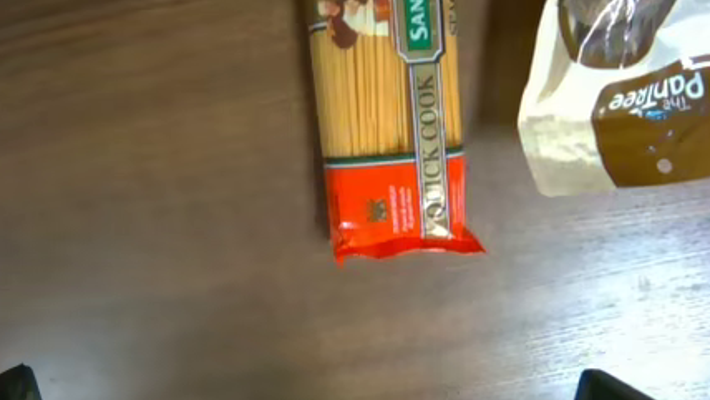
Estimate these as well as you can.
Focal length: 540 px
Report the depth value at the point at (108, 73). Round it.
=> Looks like 34 cm.
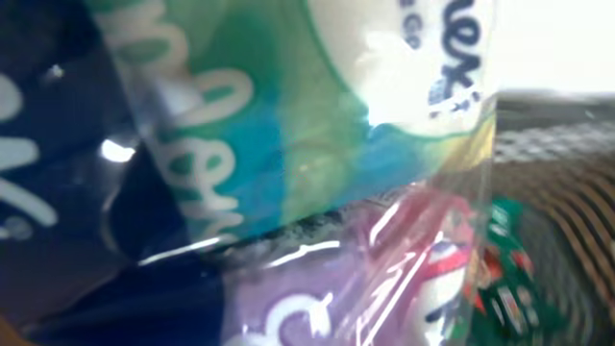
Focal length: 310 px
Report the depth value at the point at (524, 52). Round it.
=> Looks like 37 cm.
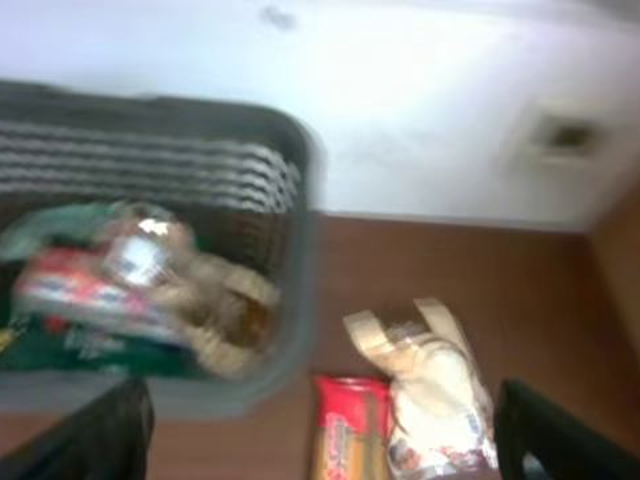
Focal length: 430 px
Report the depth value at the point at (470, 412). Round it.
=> Looks like 56 cm.
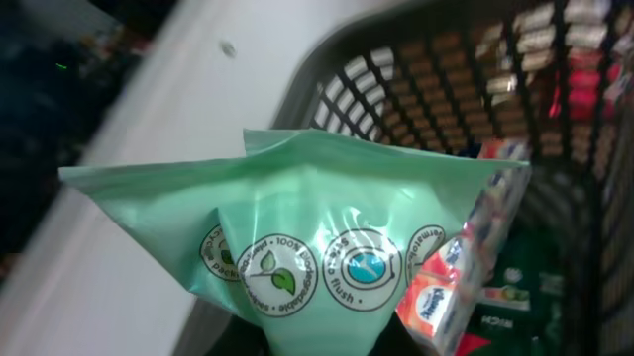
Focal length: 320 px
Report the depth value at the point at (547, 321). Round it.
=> Looks like 29 cm.
